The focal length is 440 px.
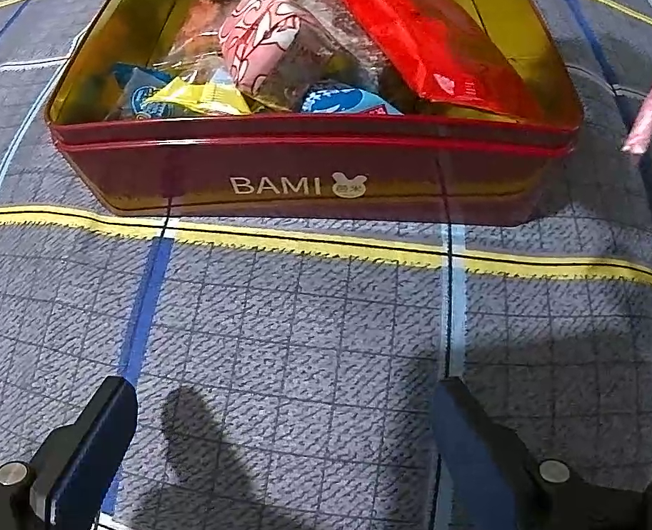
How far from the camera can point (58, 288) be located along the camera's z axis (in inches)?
5.66

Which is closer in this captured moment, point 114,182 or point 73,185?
point 114,182

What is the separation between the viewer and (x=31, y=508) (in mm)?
57

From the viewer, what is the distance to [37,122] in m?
0.18

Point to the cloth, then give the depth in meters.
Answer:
(284,323), 0.139 meters

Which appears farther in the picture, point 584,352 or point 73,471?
point 584,352

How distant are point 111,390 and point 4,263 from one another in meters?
0.10

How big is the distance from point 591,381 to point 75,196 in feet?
0.69

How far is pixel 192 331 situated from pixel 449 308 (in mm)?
85

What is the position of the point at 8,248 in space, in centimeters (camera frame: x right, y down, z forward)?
(-13.5, -0.7, 15.3)

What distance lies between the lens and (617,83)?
188mm

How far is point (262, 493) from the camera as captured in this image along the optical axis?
11.7cm

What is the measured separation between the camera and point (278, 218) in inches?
6.16

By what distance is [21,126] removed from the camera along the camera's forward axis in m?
0.18

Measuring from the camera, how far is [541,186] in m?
0.13

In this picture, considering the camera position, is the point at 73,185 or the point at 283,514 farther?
the point at 73,185

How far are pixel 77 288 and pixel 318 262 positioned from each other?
89 mm

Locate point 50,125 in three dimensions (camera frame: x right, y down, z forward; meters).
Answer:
(-0.086, -0.045, 0.114)
